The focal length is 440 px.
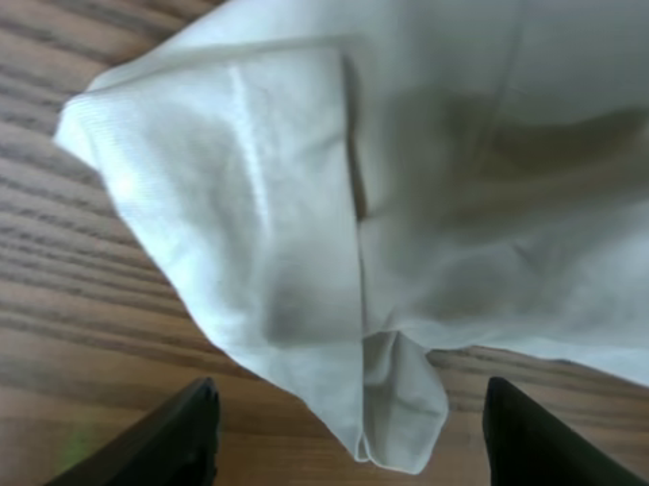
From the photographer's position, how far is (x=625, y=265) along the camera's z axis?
127 millimetres

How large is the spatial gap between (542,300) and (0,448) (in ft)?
0.632

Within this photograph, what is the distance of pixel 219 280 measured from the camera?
4.24 inches

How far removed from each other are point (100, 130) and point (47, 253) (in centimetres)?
4.7

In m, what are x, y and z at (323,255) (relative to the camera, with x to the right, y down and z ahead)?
(0.000, 0.003, 0.109)

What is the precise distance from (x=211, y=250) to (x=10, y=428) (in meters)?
0.116

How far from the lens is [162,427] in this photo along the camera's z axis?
0.236 ft

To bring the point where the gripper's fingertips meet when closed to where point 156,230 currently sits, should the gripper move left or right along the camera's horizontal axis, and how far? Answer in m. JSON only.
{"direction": "left", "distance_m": 0.043}

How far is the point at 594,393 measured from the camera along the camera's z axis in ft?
0.607

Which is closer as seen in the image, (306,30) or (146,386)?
(306,30)

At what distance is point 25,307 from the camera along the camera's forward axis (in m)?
0.128

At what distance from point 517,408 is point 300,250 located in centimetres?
5.9

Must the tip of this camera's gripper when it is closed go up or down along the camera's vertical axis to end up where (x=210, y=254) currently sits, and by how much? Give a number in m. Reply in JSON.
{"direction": "up", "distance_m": 0.031}

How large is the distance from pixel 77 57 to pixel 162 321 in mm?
76

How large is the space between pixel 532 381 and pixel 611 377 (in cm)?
3.8

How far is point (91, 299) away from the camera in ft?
0.423

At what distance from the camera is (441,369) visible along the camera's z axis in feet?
0.535

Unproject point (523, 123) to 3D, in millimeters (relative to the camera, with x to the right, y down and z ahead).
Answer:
(51, -30, 108)

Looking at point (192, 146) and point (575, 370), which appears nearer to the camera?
point (192, 146)

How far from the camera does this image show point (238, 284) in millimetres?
109

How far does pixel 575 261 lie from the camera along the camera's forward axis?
123 mm

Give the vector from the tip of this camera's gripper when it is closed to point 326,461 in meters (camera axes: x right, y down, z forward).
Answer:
(-0.005, 0.062, 0.097)

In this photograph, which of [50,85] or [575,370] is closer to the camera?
[50,85]

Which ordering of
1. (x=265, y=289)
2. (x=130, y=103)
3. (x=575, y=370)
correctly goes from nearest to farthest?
(x=130, y=103) < (x=265, y=289) < (x=575, y=370)

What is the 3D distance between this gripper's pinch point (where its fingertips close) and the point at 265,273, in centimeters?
3.6

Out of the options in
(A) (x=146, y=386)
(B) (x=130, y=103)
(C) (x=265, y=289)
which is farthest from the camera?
(A) (x=146, y=386)

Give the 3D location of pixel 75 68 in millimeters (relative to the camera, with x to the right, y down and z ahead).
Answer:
(-52, -36, 94)
